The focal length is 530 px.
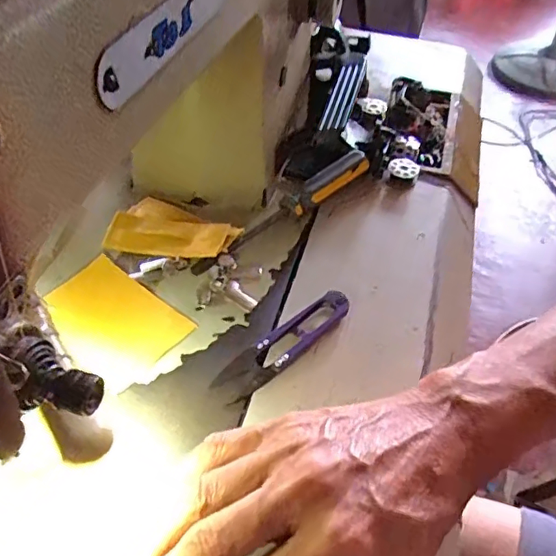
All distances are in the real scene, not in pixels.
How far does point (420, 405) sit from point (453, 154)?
0.291m

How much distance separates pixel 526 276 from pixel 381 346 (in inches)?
51.56

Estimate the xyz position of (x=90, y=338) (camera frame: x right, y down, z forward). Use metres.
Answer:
(-0.111, 0.036, 0.312)

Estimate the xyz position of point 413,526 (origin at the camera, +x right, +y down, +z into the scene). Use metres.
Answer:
(0.053, 0.097, 0.206)

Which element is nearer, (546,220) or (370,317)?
(370,317)

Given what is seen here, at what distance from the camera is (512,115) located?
6.800 ft

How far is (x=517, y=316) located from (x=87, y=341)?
1.331 m

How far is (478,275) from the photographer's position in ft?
4.769

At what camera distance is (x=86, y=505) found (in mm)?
255

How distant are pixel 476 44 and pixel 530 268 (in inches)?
45.93

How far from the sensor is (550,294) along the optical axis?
1.471 meters

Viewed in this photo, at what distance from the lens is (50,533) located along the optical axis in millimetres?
245

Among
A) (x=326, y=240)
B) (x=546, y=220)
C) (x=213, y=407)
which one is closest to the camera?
(x=213, y=407)

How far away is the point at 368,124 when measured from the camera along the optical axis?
480 mm

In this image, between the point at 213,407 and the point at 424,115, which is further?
the point at 424,115

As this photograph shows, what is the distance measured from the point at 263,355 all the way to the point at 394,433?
0.104m

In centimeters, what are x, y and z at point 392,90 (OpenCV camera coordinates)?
(11.3, -18.5, 51.9)

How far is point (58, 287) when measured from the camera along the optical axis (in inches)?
13.11

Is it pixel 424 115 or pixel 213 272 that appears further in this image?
pixel 424 115

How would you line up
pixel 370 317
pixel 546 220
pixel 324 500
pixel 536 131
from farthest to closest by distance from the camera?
pixel 536 131 → pixel 546 220 → pixel 370 317 → pixel 324 500

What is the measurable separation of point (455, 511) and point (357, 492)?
4.8 cm

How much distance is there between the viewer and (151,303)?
33.8 cm

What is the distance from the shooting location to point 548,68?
2208 millimetres
